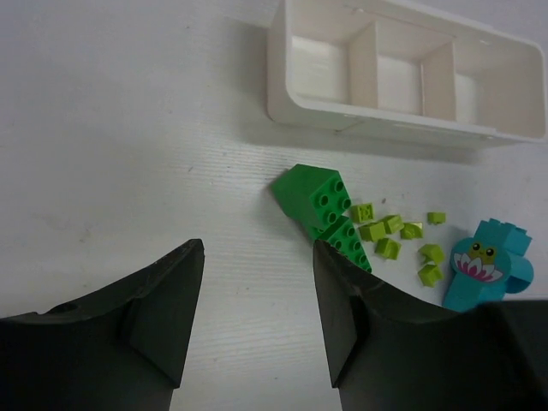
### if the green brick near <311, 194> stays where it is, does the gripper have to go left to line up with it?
No

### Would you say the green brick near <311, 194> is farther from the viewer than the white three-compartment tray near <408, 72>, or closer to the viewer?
closer

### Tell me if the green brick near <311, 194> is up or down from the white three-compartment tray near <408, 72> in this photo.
down

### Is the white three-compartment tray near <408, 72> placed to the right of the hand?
Yes

